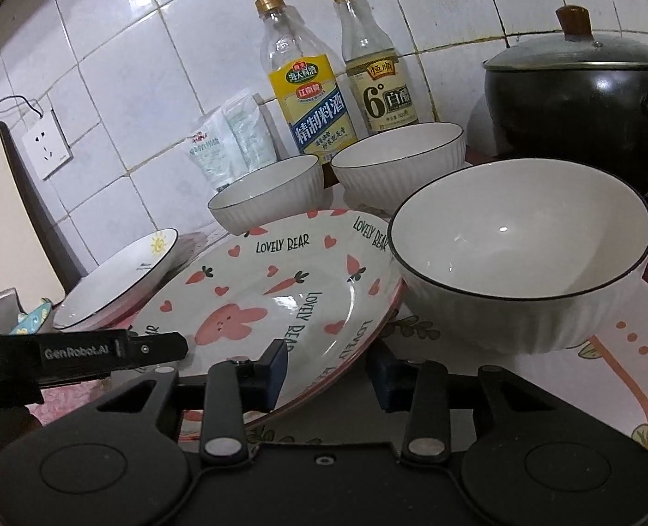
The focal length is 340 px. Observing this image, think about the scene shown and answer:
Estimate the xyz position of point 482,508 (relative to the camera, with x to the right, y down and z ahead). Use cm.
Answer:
(2.4, 3.7, 3.8)

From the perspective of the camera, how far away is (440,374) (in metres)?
0.09

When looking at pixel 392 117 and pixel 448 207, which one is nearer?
pixel 448 207

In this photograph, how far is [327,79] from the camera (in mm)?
350

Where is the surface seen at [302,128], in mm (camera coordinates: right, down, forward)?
(-25, -154, 373)

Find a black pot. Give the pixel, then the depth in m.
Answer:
[579, 89], 0.188 m

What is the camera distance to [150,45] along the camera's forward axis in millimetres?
351

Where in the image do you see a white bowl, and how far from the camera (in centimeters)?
[522,255], 16.4 centimeters

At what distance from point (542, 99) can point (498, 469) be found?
11.69 inches

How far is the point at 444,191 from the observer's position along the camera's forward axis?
162 mm

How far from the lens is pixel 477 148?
0.45 metres

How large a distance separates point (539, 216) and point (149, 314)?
0.815 feet

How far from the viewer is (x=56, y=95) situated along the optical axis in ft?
1.18

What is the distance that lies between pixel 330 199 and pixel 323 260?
0.540 feet

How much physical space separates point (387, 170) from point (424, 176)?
27 millimetres

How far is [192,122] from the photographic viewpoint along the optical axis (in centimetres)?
41.1

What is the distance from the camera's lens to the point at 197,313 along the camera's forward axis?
221 millimetres

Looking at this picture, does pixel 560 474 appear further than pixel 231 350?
No

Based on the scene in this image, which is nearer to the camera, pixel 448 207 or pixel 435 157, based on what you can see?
pixel 448 207
